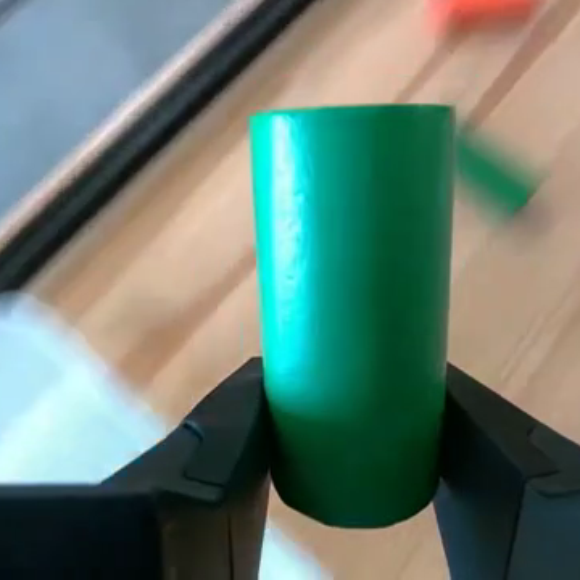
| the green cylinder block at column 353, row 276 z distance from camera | 7.3 cm. |
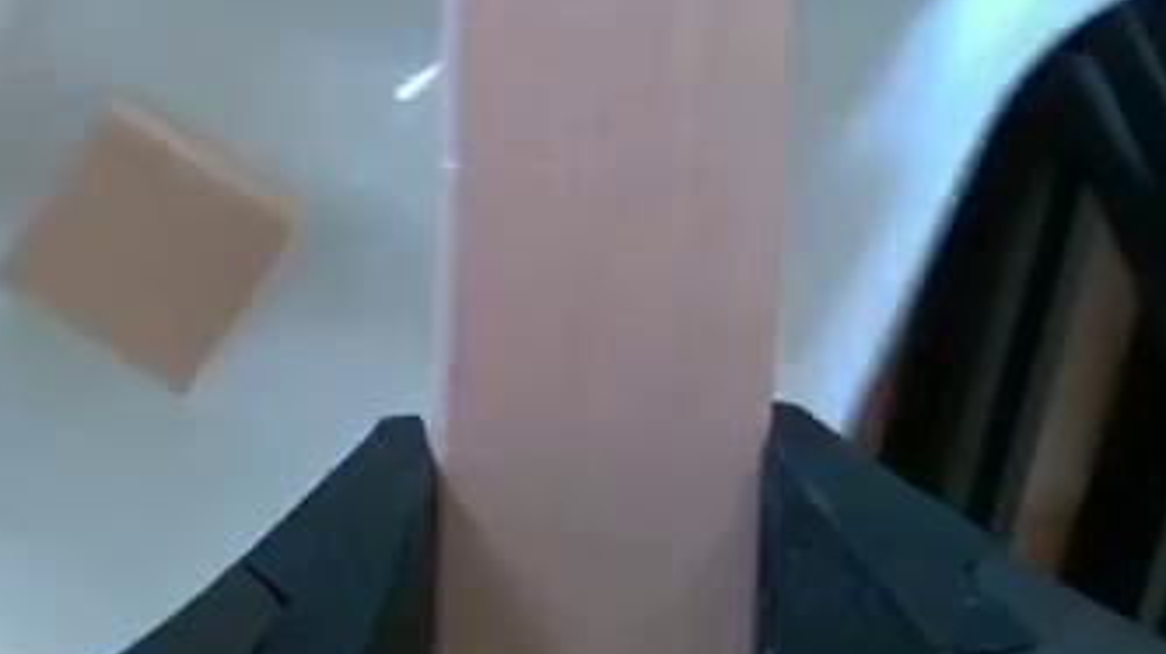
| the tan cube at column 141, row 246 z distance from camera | 16.4 cm. |
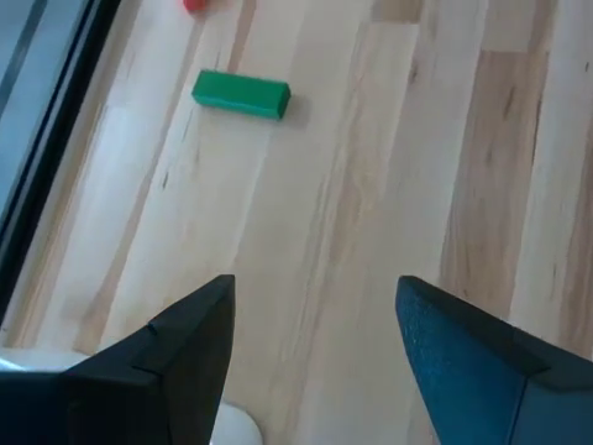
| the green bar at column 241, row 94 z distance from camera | 30.4 cm. |
